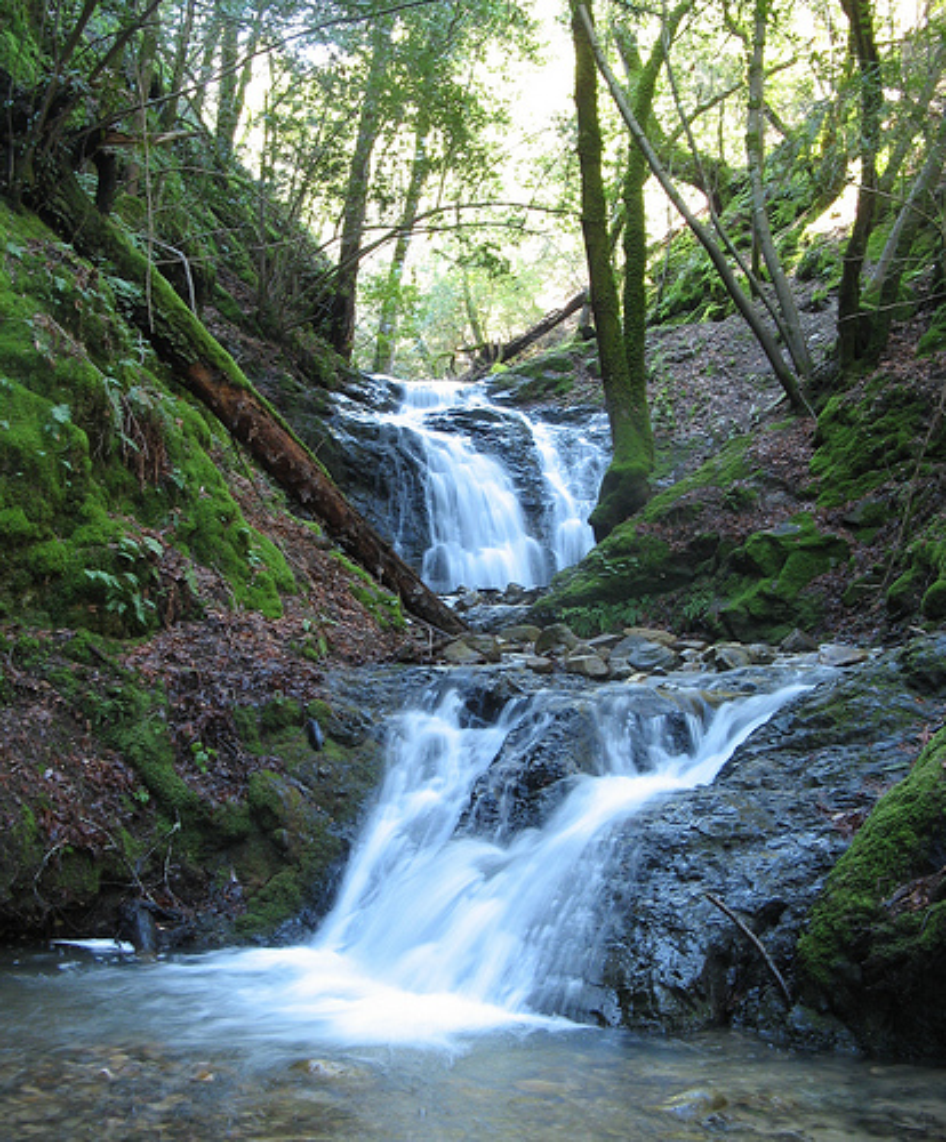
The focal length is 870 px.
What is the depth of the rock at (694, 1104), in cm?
278.1
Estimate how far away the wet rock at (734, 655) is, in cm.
798.4
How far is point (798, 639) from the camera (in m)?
8.773
